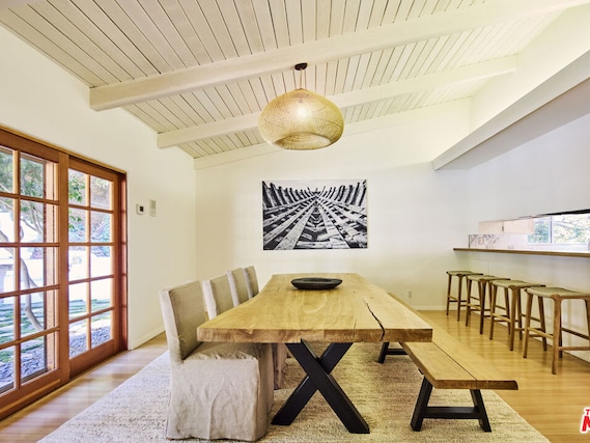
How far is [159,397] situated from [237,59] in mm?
2730

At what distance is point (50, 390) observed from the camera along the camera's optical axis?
8.38 ft

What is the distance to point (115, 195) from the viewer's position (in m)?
3.53

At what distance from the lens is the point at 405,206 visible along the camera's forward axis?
17.3 ft

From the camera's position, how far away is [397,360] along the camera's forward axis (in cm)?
309

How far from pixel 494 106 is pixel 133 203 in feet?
15.9

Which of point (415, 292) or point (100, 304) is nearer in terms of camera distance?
point (100, 304)

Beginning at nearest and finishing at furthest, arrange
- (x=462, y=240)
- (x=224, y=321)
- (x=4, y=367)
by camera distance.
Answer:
1. (x=224, y=321)
2. (x=4, y=367)
3. (x=462, y=240)

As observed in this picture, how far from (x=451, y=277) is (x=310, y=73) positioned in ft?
11.9

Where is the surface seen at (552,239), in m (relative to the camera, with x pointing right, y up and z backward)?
(3.00, -0.21, -3.85)

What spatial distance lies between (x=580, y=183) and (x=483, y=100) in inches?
87.1

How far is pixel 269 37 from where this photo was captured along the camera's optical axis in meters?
2.66

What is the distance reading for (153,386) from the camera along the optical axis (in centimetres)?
261

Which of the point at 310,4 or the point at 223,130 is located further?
the point at 223,130

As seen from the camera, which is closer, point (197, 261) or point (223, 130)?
point (223, 130)

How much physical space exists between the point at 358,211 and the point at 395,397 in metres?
3.27

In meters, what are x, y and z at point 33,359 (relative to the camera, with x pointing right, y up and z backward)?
(-1.92, -1.01, -2.47)

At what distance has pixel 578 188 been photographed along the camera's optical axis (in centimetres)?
319

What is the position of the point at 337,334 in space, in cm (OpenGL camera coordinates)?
(20, -52, -153)

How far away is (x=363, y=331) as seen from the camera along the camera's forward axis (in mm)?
1518

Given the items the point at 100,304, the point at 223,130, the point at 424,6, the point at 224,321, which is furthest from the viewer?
the point at 223,130

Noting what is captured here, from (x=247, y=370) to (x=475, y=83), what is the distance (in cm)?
488

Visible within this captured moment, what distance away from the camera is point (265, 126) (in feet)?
7.69
